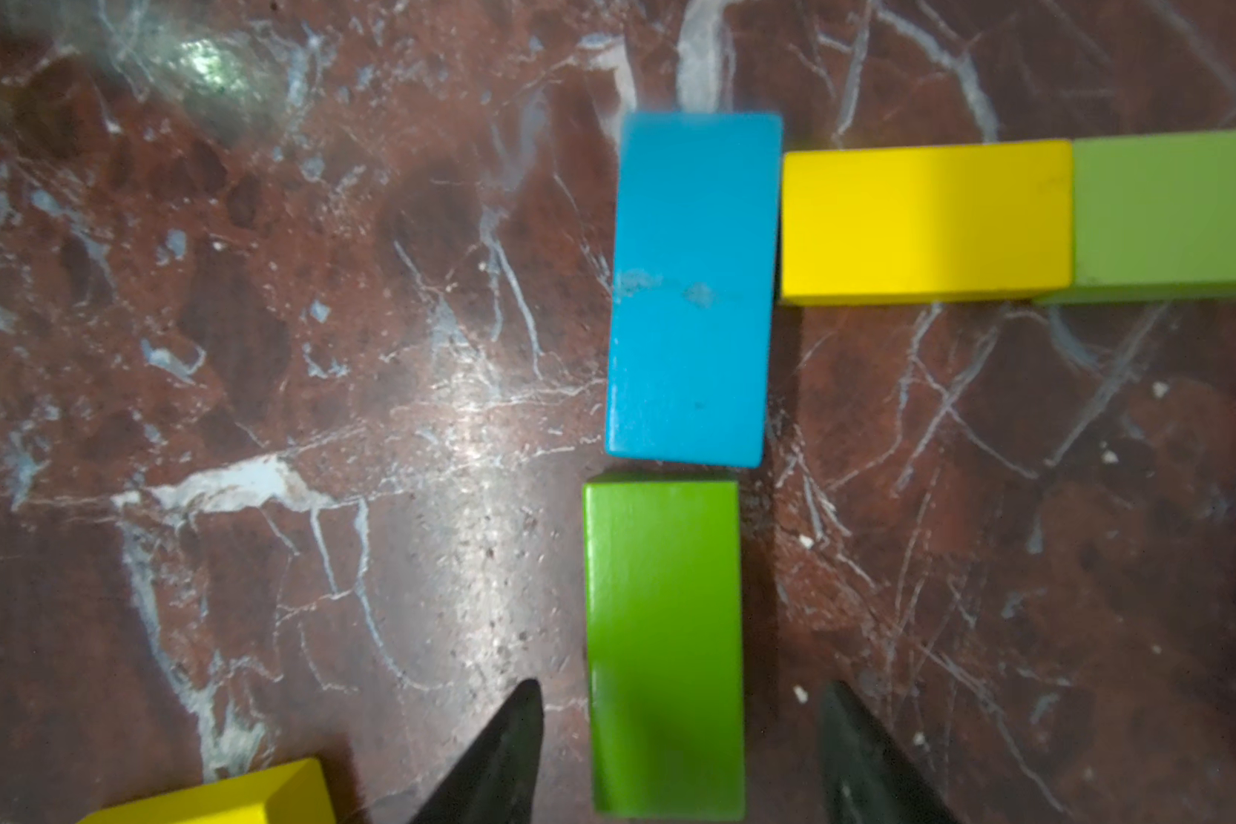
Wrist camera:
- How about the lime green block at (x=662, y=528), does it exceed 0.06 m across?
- No.
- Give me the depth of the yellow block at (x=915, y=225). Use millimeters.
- Depth: 90 mm.
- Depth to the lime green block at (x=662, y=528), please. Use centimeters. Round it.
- Looks like 9 cm.
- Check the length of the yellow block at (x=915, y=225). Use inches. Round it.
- I make the yellow block at (x=915, y=225) about 2 in.
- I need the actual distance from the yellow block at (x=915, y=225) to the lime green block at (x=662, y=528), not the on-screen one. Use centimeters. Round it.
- About 7 cm.
